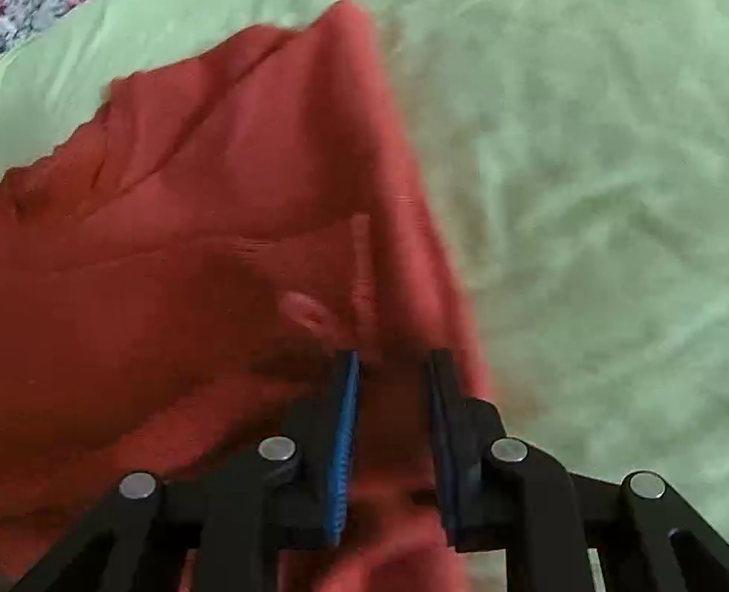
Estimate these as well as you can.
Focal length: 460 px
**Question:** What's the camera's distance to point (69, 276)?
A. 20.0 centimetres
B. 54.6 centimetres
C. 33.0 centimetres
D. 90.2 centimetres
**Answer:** A. 20.0 centimetres

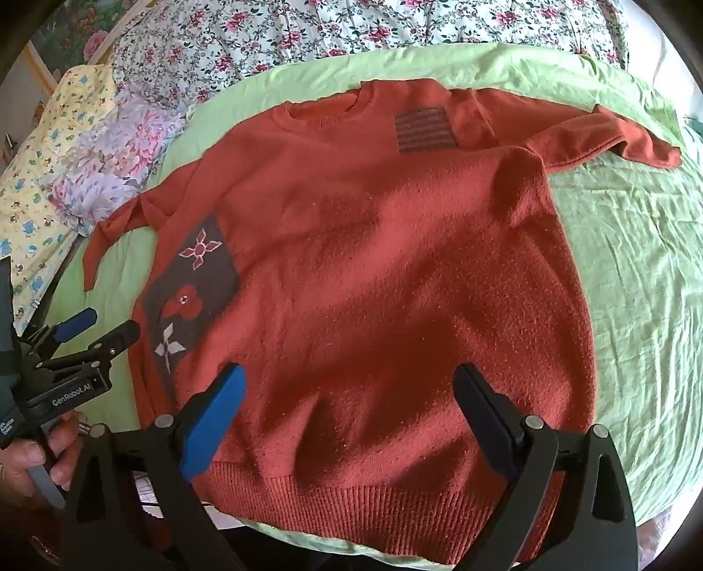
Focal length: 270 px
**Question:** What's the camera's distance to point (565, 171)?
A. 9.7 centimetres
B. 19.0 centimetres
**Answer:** B. 19.0 centimetres

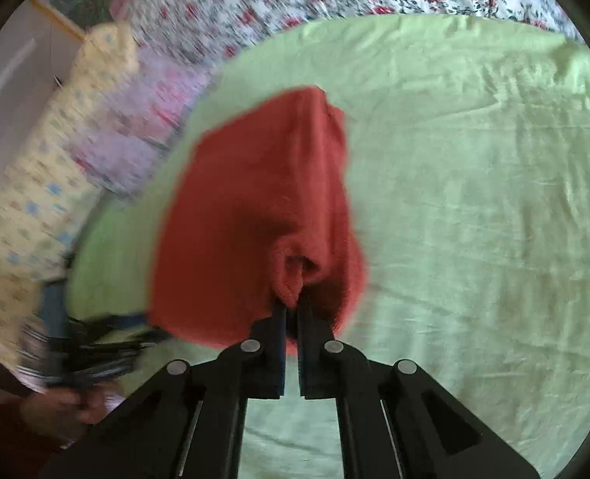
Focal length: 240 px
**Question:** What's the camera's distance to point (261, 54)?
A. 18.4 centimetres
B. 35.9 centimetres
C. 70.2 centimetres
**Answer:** B. 35.9 centimetres

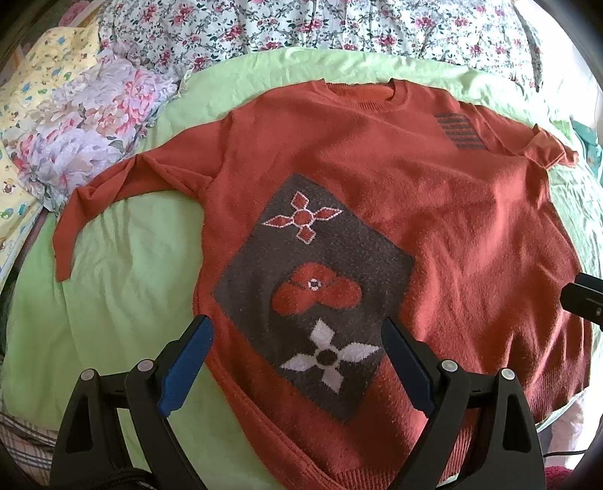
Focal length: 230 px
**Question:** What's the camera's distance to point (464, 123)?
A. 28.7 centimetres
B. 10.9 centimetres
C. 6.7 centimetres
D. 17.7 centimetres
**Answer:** A. 28.7 centimetres

